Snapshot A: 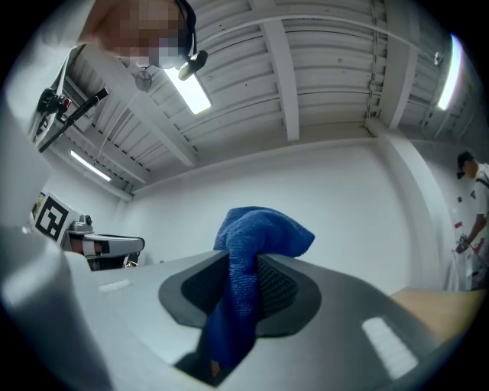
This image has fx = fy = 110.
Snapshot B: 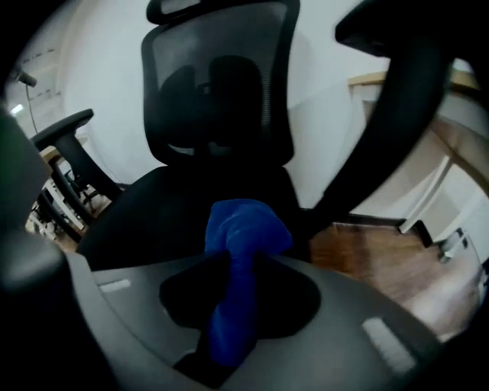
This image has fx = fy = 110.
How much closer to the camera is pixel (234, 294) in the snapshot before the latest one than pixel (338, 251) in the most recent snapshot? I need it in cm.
33.0 cm
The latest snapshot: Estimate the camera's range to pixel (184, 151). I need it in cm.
32.4 cm
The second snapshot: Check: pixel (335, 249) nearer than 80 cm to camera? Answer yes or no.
yes
